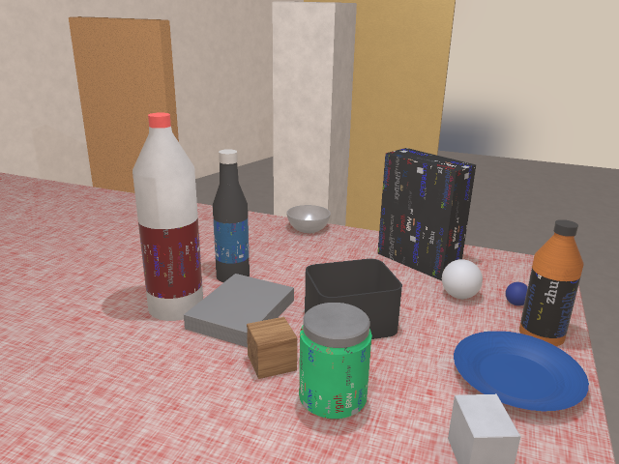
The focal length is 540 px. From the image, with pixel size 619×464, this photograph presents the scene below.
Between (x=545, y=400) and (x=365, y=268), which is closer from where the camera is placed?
(x=545, y=400)

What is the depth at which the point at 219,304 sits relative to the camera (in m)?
0.835

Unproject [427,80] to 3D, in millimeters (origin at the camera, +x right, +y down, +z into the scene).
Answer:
(601, -774, 2749)

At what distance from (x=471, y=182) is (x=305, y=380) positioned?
0.492 metres

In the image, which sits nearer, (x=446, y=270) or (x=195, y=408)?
(x=195, y=408)

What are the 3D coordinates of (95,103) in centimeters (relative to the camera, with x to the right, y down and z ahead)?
(-77.8, -46.5, 195.2)

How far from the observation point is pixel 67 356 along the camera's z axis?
749mm

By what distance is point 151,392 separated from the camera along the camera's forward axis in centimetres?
68.3

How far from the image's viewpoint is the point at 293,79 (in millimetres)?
2228

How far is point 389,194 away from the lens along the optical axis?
1012 millimetres

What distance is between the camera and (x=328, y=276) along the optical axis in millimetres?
863

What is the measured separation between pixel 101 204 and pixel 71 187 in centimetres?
17.5

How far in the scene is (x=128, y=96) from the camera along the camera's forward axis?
1.891 meters

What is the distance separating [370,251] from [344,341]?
497 millimetres

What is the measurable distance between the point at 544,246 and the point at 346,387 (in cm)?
36.4

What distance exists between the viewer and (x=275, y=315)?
83.8 cm

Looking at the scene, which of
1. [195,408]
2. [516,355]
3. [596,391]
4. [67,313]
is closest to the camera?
[195,408]

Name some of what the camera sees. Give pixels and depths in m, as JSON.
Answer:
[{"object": "bottle", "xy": [230, 220], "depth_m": 0.903}, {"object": "jar", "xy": [335, 360], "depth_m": 0.606}, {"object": "box", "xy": [482, 431], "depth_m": 0.545}]
